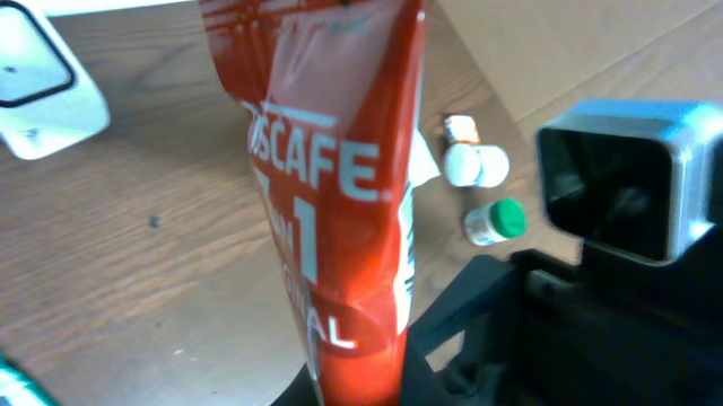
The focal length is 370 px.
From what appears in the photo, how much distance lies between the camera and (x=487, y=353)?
14.9 centimetres

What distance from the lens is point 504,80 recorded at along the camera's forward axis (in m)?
0.825

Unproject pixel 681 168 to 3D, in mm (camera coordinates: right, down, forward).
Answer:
(79, -9, 90)

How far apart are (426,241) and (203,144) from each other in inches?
14.37

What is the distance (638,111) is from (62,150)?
0.494 meters

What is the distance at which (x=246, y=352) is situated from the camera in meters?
0.421

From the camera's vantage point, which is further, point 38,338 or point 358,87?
point 38,338

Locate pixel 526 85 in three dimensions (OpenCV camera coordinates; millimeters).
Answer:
(355, -258, 796)

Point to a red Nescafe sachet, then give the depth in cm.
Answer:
[339,203], 5.6 cm

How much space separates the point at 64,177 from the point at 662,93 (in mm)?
900

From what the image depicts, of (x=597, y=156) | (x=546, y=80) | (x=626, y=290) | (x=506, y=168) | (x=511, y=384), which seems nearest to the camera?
(x=597, y=156)

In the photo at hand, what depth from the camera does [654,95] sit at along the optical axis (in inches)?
25.69

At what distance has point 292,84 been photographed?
6.3 centimetres

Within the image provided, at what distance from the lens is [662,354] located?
10.6 cm

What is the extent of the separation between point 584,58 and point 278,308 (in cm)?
71.5

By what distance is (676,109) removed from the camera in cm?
9.8

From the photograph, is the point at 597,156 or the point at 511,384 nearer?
the point at 597,156

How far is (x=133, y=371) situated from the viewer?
36.3 centimetres
